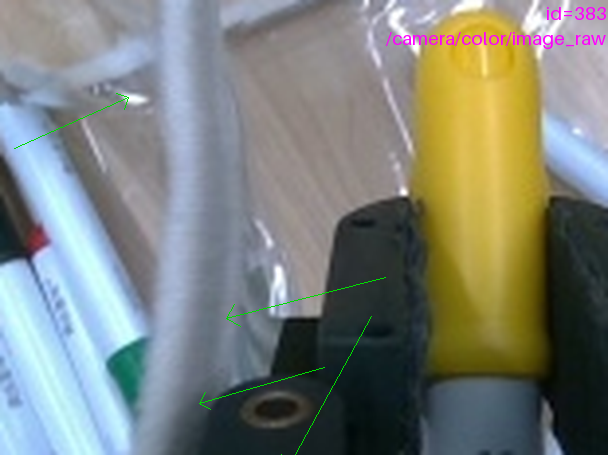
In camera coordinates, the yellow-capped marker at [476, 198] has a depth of 10.4 centimeters.
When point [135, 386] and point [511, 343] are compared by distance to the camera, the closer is point [511, 343].
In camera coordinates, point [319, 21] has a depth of 28.3 centimeters.
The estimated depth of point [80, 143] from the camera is 27.5 centimeters.
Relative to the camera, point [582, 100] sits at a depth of 27.7 centimeters.
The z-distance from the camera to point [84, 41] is 28.2 centimeters.
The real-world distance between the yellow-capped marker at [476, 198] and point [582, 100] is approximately 19.2 centimeters.
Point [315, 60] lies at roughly 28.1 centimeters from the camera.
